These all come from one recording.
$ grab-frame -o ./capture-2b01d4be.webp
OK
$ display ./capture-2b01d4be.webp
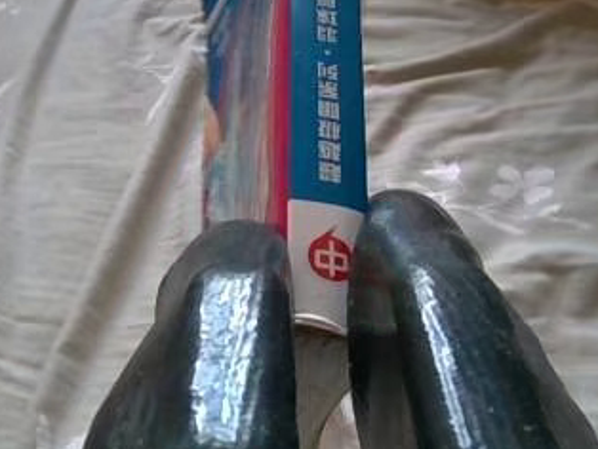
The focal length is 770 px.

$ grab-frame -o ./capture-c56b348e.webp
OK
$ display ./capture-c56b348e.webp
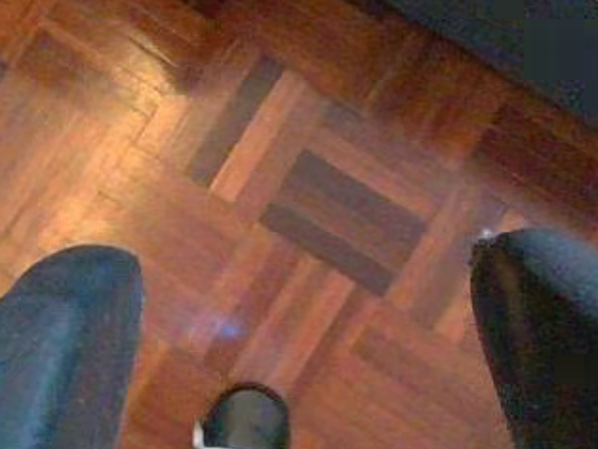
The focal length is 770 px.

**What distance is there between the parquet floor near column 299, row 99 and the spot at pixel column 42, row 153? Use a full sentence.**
The segment joining the parquet floor near column 299, row 99 and the spot at pixel column 42, row 153 has a length of 9.1 in.

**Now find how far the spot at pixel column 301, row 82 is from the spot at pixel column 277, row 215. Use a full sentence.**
The vector from the spot at pixel column 277, row 215 to the spot at pixel column 301, row 82 has a length of 4.7 in.

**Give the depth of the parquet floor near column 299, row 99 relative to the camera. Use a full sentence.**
Looking through the camera, the parquet floor near column 299, row 99 is about 26.5 in away.

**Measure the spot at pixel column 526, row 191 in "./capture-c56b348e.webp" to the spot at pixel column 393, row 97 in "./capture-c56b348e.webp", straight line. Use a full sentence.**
The spot at pixel column 526, row 191 in "./capture-c56b348e.webp" and the spot at pixel column 393, row 97 in "./capture-c56b348e.webp" are 5.7 in apart.

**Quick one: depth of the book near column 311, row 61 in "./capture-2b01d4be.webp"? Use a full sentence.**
The camera sees the book near column 311, row 61 in "./capture-2b01d4be.webp" at a depth of 4.3 in.

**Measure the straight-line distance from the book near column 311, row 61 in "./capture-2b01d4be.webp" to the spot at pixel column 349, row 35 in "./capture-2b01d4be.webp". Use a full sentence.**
As the crow flies, the book near column 311, row 61 in "./capture-2b01d4be.webp" to the spot at pixel column 349, row 35 in "./capture-2b01d4be.webp" is 0.3 in.

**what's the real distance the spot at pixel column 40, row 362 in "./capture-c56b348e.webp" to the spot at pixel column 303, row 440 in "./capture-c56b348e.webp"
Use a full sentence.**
The distance separating the spot at pixel column 40, row 362 in "./capture-c56b348e.webp" and the spot at pixel column 303, row 440 in "./capture-c56b348e.webp" is roughly 24.8 in.

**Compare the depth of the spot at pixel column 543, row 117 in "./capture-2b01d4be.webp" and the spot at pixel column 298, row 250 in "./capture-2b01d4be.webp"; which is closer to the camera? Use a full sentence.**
In the depth comparison of the spot at pixel column 543, row 117 in "./capture-2b01d4be.webp" and the spot at pixel column 298, row 250 in "./capture-2b01d4be.webp", the closer one is the spot at pixel column 298, row 250 in "./capture-2b01d4be.webp".

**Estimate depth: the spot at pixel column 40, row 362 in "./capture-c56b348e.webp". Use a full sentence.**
The distance between the lens and the spot at pixel column 40, row 362 in "./capture-c56b348e.webp" is 2.5 in.

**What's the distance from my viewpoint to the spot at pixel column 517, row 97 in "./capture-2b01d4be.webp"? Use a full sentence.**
In camera coordinates, the spot at pixel column 517, row 97 in "./capture-2b01d4be.webp" has a depth of 24.4 in.

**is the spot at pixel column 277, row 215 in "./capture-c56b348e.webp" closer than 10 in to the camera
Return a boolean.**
False

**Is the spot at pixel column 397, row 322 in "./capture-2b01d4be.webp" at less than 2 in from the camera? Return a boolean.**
False

